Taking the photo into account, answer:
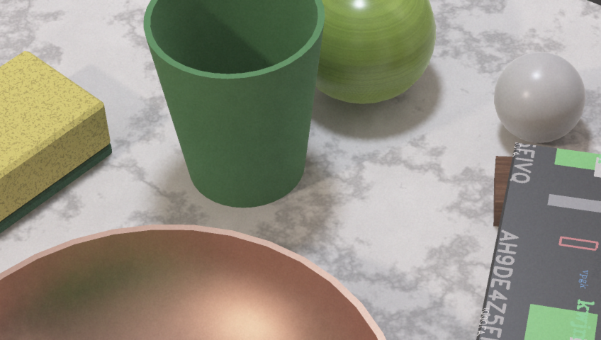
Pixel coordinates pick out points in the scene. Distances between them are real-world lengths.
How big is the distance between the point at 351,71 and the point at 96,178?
131 mm

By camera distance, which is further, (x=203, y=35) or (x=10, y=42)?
(x=10, y=42)

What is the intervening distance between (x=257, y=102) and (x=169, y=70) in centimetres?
4.0

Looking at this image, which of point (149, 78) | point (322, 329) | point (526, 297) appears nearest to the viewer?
point (526, 297)

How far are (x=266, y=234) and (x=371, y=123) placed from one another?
86 millimetres

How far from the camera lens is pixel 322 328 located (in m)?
0.65

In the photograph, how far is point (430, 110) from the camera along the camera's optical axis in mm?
776

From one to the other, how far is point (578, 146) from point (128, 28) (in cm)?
24.1

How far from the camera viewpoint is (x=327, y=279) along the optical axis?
0.64 metres

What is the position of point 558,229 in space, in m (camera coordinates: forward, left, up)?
(0.448, -0.073, -0.017)

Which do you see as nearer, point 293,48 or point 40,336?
point 40,336

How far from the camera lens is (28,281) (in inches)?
25.89

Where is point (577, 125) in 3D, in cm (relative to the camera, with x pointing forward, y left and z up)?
(76.5, -13.4, 2.2)

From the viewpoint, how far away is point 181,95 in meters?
0.68

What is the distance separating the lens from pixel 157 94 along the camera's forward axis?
79.1cm

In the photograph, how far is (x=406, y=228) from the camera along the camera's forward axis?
723 millimetres

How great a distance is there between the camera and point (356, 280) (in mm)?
703
